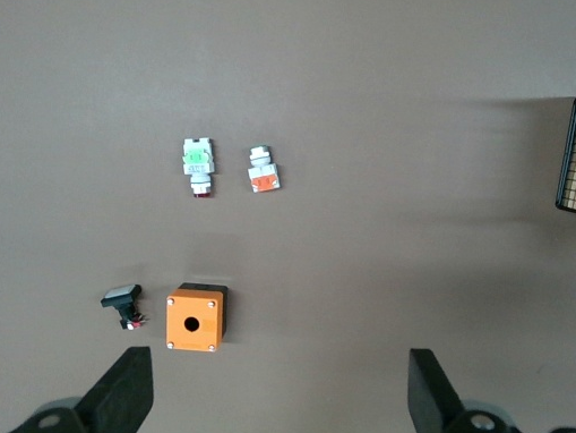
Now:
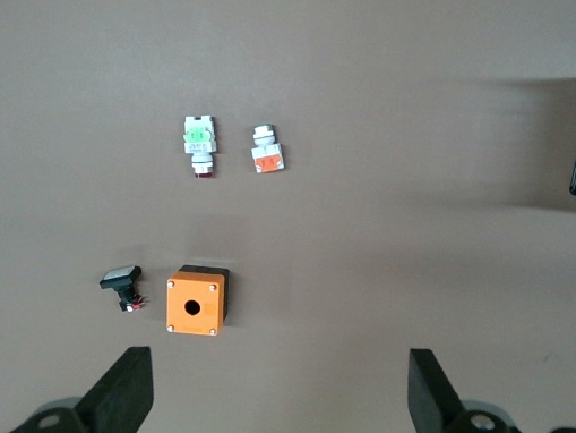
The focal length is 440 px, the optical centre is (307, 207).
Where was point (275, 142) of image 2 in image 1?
[271, 162]
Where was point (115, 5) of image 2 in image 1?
[117, 34]
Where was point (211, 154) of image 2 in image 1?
[209, 175]
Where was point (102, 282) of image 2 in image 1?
[103, 301]
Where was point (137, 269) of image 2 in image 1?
[137, 287]
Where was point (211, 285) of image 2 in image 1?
[209, 301]
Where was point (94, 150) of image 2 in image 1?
[96, 172]
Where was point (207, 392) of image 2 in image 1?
[207, 409]
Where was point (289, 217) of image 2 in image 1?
[285, 234]
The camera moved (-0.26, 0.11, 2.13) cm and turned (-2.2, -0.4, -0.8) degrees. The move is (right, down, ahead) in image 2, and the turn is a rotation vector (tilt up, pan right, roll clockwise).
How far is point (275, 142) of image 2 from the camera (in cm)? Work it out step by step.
Match in image 1: (271, 162)
Lens distortion: small
Corrected for the turn = (271, 162) rotated by (2.2, 0.4, 0.8) degrees = (275, 144)
Disparity in y = 144 - 142 = 2 px, too small to triangulate
Depth by eye ≈ 60.9 cm
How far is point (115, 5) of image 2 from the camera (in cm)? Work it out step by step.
Match in image 1: (117, 34)
Lens distortion: small
Corrected for the turn = (117, 34) rotated by (2.2, 0.4, 0.8) degrees = (120, 12)
Disparity in y = 12 - 5 = 7 px, too small to triangulate
Depth by eye ≈ 58.8 cm
